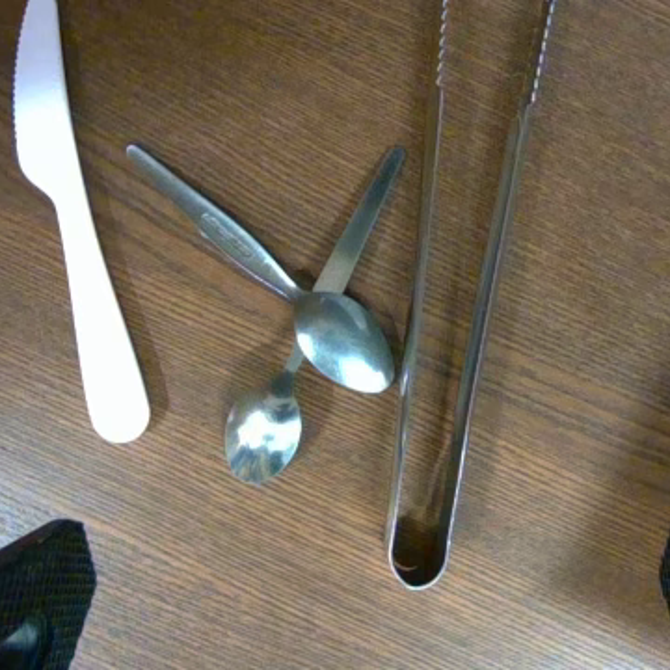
Which way, right or left, should the robot turn its wrist to bring the long metal handle at (220, 229) to the middle of the picture?
Answer: left
Ranking the objects by how close they appear to the image's bottom edge, closest first, does the slim metal utensil handle at (419, 576) rank above the long metal handle at (220, 229)?
Answer: yes
Suppose a grasp at the current spot misses the long metal handle at (220, 229). Seen from the camera, which side of the empty grasp is the long metal handle at (220, 229) on, left or right?
Answer: left
